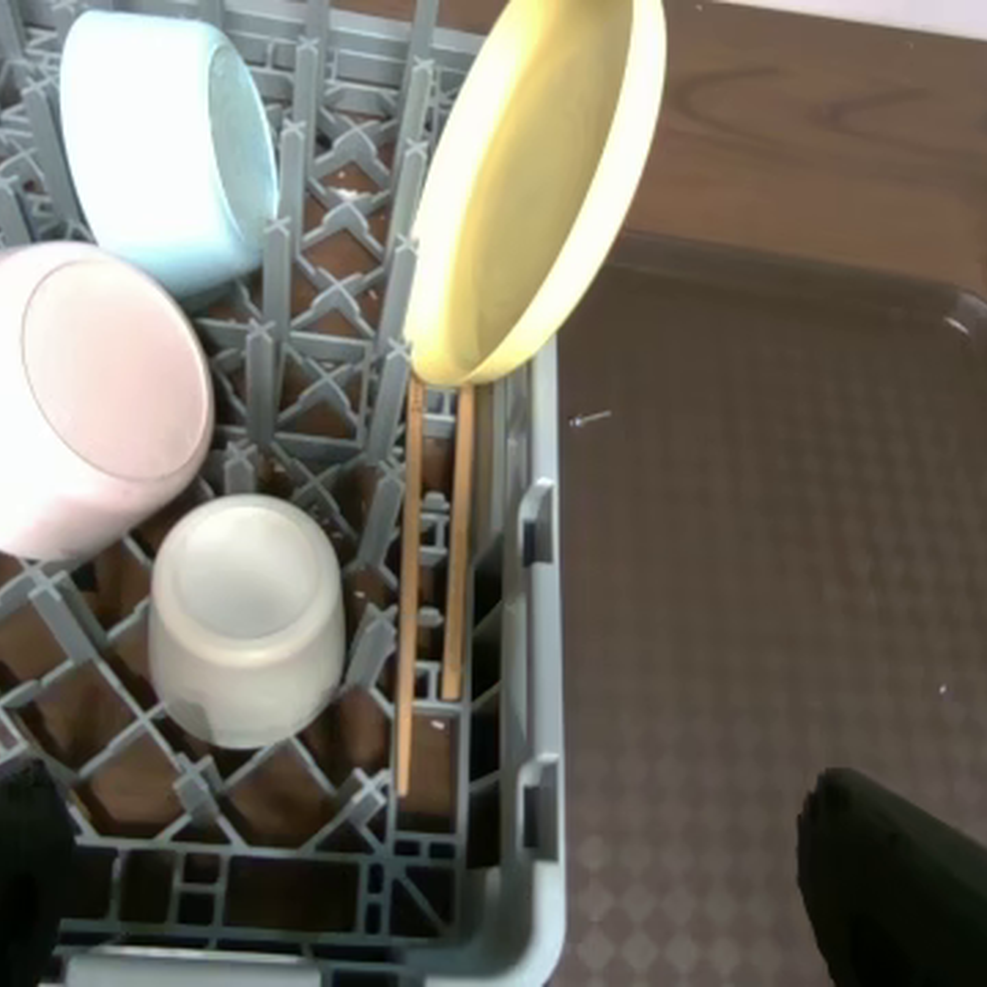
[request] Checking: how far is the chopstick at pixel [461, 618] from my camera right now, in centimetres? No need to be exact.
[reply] Depth: 37 centimetres.
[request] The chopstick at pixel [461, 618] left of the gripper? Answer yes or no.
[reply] no
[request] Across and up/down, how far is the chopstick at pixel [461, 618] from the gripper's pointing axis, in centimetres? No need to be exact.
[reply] Shift 1 centimetre to the right and 14 centimetres down.
